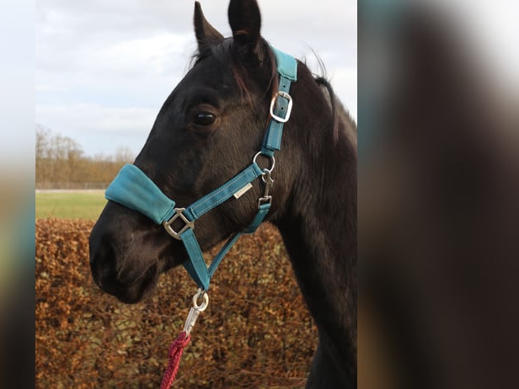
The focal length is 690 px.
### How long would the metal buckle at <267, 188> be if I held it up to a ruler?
0.09 meters

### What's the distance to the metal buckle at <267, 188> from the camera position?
1.33 meters

